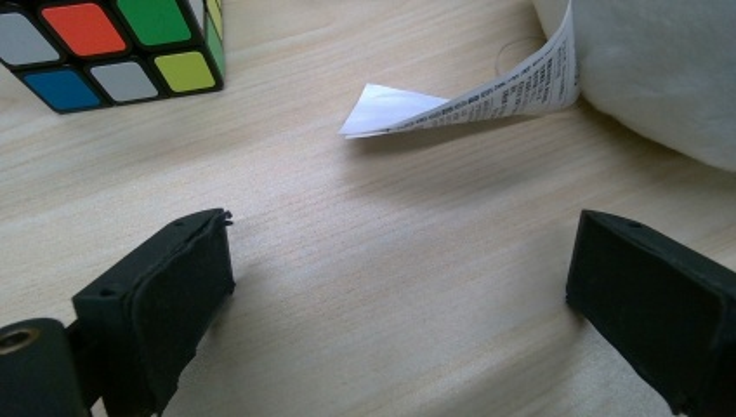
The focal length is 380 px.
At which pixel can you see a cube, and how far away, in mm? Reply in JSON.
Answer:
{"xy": [111, 39], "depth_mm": 105}

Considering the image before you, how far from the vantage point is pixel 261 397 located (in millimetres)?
88

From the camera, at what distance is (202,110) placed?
0.126m

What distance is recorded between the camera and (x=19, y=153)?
0.118 meters

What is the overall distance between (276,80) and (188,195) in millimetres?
51

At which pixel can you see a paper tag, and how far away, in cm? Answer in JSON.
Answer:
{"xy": [469, 96], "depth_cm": 10.0}

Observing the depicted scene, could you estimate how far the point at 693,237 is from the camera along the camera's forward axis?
10.7 centimetres

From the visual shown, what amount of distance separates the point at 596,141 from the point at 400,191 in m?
0.067

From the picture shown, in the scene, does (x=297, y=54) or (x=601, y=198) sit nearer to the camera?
(x=601, y=198)

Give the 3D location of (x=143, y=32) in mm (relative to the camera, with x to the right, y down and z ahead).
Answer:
(-63, -50, 105)

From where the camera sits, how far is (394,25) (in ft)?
0.480

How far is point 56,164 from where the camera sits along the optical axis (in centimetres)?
11.7

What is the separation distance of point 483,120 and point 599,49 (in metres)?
0.037

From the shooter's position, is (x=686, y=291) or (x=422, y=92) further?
(x=422, y=92)

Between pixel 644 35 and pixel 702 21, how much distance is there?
0.011m

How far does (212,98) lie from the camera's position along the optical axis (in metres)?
0.129

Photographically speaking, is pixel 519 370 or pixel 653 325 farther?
pixel 519 370

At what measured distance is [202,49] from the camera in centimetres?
11.4

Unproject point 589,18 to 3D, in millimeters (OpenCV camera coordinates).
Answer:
(59, -51, 99)
